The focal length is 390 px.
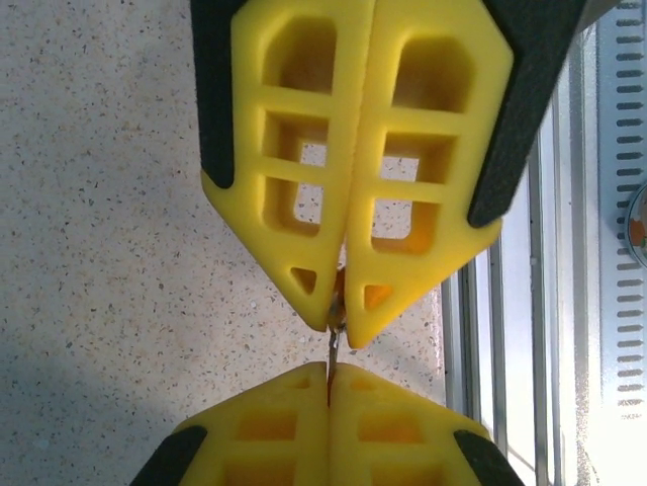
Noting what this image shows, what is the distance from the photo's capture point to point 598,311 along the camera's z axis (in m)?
0.276

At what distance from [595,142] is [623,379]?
0.170 m

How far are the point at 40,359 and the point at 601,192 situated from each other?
400 mm

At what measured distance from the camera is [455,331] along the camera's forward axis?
274 millimetres

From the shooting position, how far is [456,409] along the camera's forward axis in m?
0.279

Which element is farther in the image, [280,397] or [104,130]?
[104,130]

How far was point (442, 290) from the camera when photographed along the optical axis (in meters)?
0.271

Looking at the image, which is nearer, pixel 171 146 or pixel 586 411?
pixel 171 146

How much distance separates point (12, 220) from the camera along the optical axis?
25.5 cm

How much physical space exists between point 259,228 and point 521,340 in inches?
10.43

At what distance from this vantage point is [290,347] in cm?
27.0

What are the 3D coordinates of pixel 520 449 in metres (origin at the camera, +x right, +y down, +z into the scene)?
(0.143, 0.150, 0.282)

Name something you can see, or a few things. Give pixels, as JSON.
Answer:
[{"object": "key", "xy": [333, 349]}]

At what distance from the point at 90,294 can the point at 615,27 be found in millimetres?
393

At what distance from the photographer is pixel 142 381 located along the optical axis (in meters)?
0.268

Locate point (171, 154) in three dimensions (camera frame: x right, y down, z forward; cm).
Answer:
(-9.9, -5.7, 25.6)

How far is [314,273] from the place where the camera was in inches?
3.04

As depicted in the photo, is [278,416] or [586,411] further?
[586,411]
